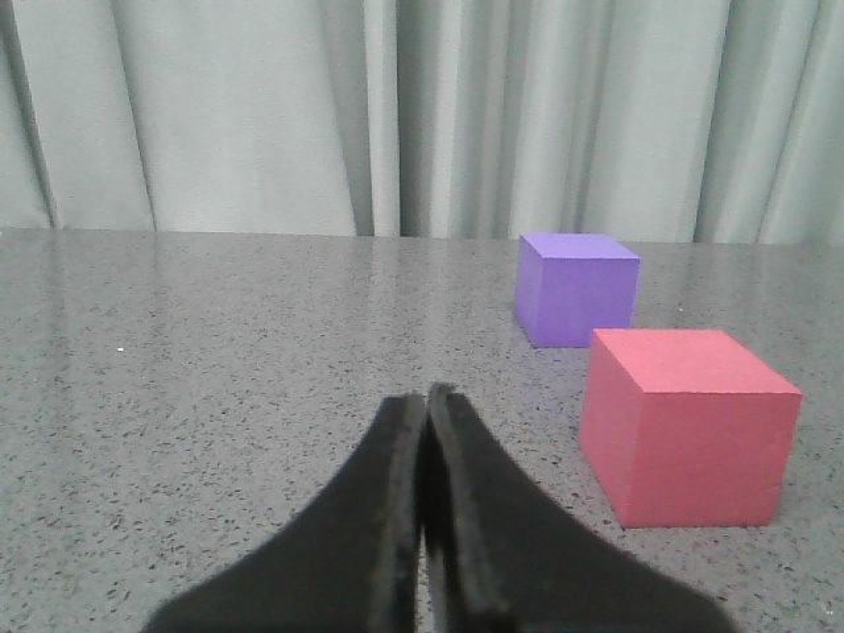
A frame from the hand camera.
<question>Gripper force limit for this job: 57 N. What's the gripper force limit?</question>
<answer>57 N</answer>
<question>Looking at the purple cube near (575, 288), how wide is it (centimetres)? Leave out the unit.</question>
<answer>8</answer>
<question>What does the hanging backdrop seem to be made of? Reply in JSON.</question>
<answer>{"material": "fabric"}</answer>
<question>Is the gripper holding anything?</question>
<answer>No, it's empty.</answer>
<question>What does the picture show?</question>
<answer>Two coloured blocks sit on a grey speckled surface in front of a pale curtain, with dark, blurry gripper fingers at the bottom edge.</answer>
